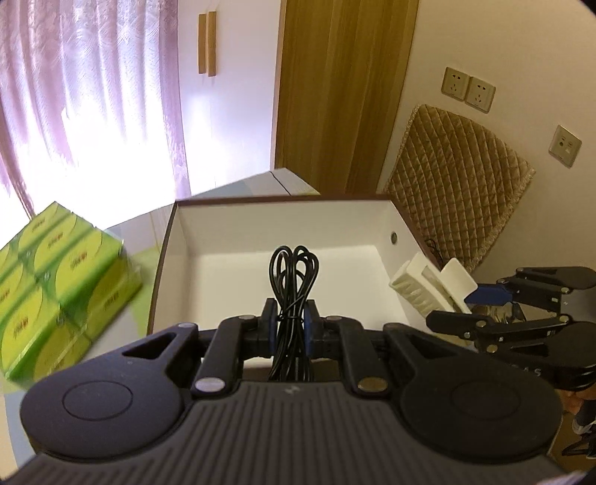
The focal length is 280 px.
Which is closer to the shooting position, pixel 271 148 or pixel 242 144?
pixel 271 148

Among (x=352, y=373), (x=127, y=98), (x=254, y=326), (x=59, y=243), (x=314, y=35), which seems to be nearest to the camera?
(x=352, y=373)

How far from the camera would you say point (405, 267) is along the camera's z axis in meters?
0.197

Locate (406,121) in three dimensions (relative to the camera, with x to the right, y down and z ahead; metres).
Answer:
(0.392, -0.398, 0.835)

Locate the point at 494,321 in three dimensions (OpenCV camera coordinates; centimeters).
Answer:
(13.4, 5.5, 14.3)

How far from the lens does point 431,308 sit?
19.3 centimetres

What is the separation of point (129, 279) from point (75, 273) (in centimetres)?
8.9

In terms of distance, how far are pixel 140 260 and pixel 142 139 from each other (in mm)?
997

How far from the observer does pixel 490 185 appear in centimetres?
62.0

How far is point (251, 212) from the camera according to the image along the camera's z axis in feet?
1.331

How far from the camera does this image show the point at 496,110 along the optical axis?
56.6cm

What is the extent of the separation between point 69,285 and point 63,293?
0.014 meters

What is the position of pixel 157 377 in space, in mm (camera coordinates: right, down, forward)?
(-35, 36, 60)

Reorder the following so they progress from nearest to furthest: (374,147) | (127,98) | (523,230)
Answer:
(523,230)
(374,147)
(127,98)

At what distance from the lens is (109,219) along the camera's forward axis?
125.8 cm

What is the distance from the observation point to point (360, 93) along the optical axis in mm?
693

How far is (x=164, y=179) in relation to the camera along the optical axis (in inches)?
53.52

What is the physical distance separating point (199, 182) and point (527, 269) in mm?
1319

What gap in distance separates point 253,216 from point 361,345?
1.141 feet

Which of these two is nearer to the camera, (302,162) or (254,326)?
(254,326)

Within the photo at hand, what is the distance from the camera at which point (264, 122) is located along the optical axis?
63.8 centimetres

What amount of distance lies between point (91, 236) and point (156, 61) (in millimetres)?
1041

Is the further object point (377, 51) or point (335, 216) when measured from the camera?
point (377, 51)
